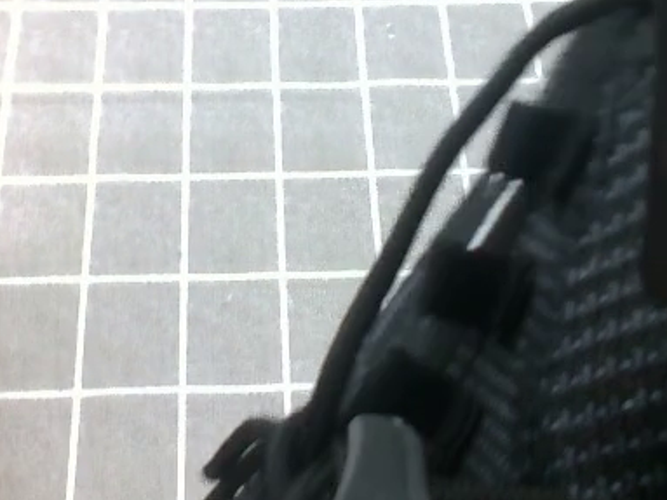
### What's the camera depth reading for the spot at (105, 40)?
0.476 m

### What's the camera depth reading for the spot at (657, 218)?
0.114 m

### What's the camera depth reading for the spot at (626, 436)?
0.121 m

